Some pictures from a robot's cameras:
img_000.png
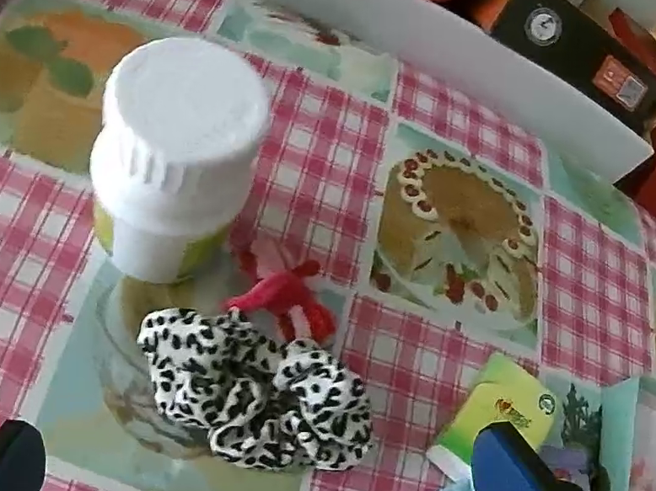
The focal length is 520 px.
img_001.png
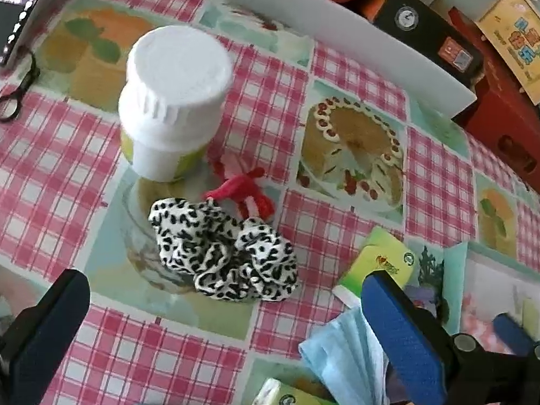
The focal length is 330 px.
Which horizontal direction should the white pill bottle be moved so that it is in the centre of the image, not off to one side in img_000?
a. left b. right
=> b
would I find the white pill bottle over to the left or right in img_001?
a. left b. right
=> a
